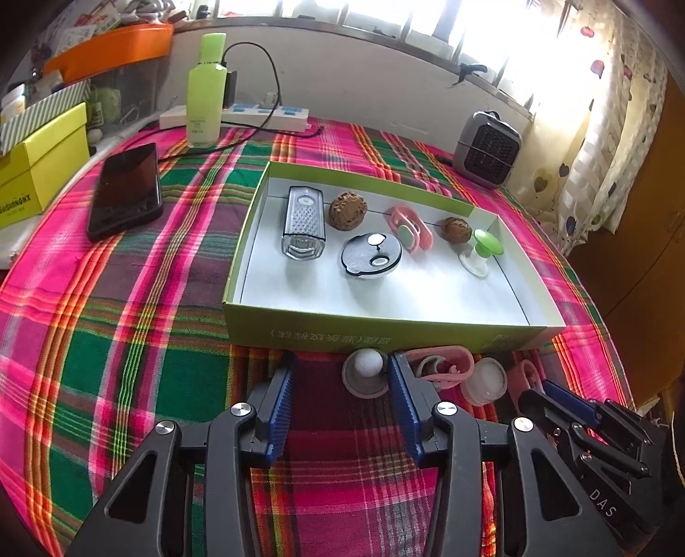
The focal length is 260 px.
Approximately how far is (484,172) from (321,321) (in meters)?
0.447

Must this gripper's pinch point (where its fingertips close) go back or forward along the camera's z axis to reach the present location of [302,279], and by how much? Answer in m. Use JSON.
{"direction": "forward", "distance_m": 0.034}

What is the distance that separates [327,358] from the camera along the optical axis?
0.448 feet

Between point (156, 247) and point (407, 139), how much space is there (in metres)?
0.509

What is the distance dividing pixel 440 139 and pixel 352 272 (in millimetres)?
598

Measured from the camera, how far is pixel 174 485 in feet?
0.152

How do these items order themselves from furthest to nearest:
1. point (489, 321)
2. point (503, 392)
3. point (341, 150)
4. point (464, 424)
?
1. point (341, 150)
2. point (489, 321)
3. point (503, 392)
4. point (464, 424)

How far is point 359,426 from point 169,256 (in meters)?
0.158

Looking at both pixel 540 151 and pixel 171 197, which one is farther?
pixel 540 151

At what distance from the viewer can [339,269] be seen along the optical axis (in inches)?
7.02

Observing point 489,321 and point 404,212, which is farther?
point 404,212

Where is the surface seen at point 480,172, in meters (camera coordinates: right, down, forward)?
(0.248, -0.214, 0.392)

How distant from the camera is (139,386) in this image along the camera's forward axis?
98 millimetres

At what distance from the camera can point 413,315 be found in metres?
0.169

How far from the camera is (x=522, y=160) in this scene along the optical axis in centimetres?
56.2

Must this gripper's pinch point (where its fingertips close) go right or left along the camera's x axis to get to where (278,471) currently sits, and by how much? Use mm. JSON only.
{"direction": "left", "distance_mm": 28}

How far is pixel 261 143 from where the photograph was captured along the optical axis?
0.292 m

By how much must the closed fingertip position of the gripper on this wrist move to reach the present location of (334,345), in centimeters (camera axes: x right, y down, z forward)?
(-0.4, -0.7, 0.0)

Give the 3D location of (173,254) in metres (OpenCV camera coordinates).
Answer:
(-0.115, -0.025, 0.152)

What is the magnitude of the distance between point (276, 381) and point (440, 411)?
0.061 m

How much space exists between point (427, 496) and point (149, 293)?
194 millimetres

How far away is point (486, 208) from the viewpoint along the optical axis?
0.342 meters

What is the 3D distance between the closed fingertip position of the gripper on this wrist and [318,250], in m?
0.073

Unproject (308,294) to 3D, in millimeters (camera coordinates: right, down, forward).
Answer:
(-20, 2, 158)

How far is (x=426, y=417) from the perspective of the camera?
0.245ft

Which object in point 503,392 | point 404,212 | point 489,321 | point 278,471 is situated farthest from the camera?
point 404,212

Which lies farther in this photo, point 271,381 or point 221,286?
point 221,286
